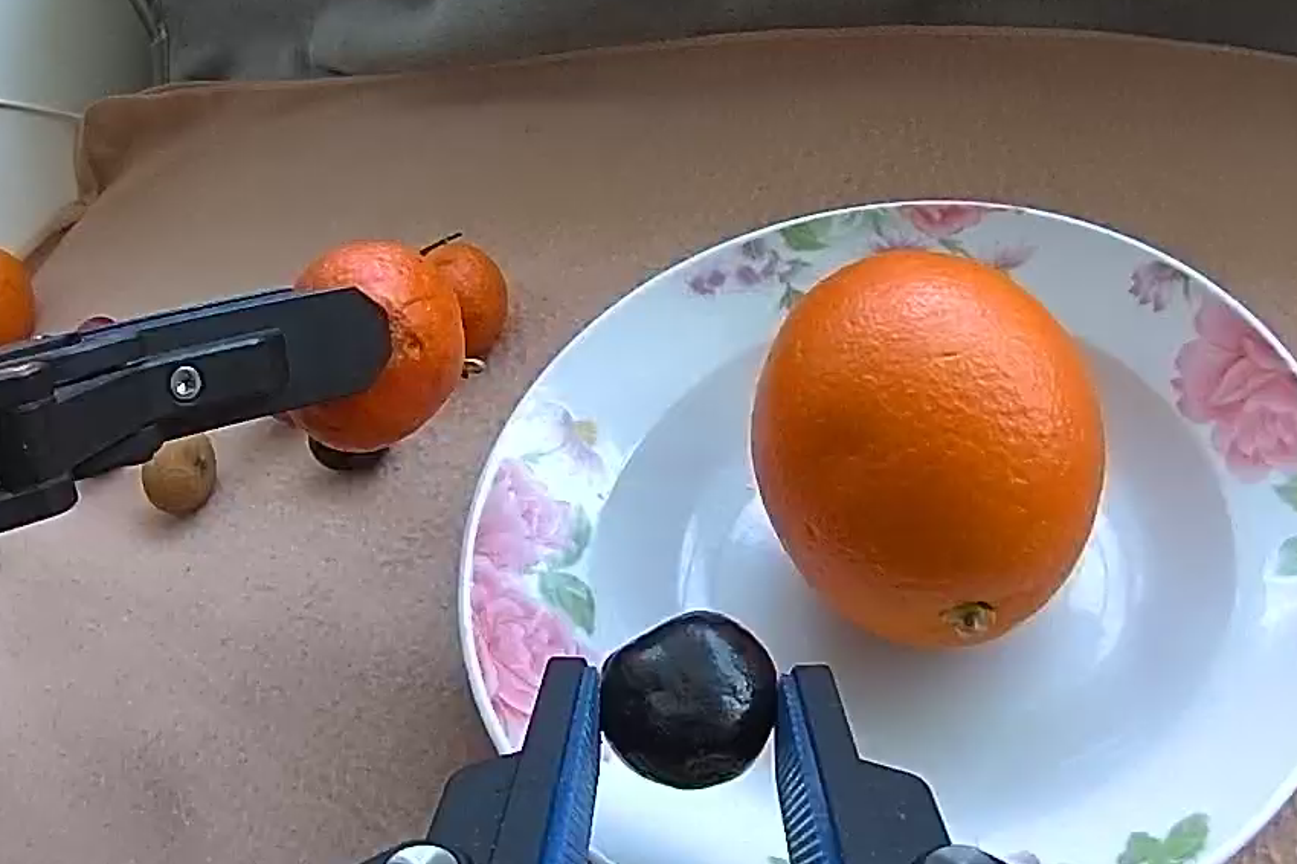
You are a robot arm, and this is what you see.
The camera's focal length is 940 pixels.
The brown round fruit at (182, 477) has a depth from the camera of 0.263 m.
To fit around the large orange at (928, 415), the fingers should spread 0.066 m.
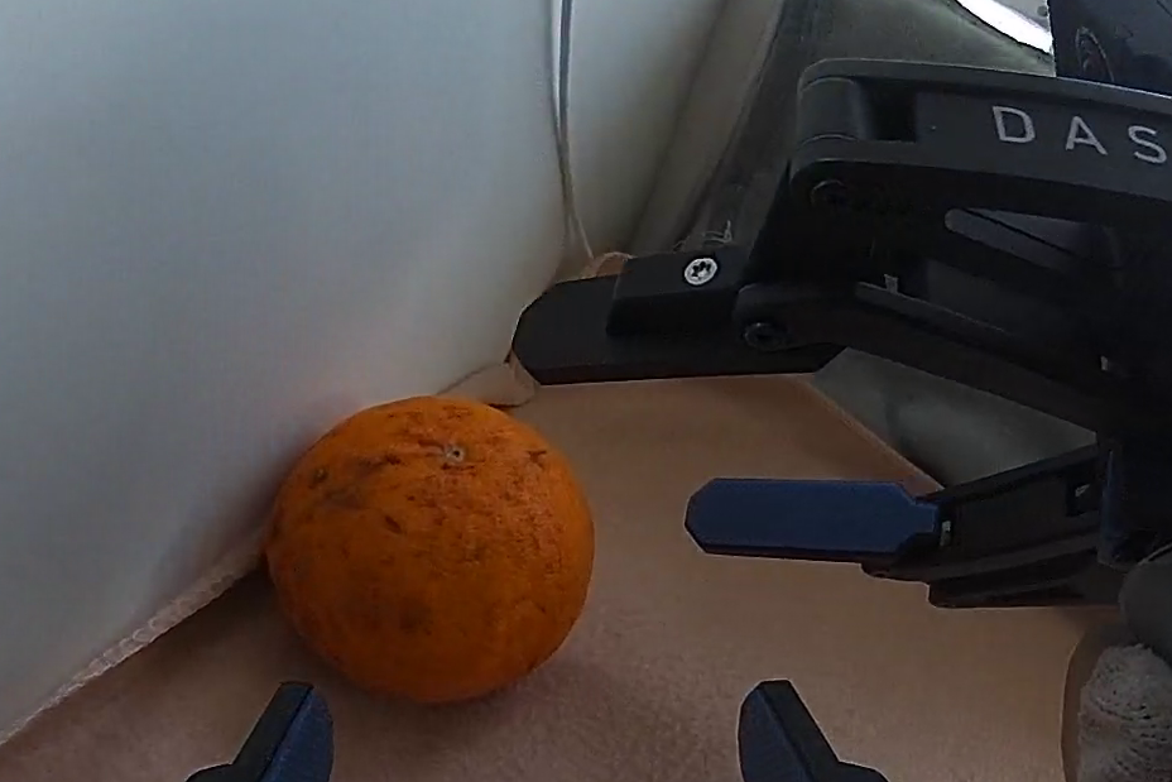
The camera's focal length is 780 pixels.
The large round orange has a depth from the camera of 0.146 m.
To fit around the large round orange, the fingers should spread 0.069 m.
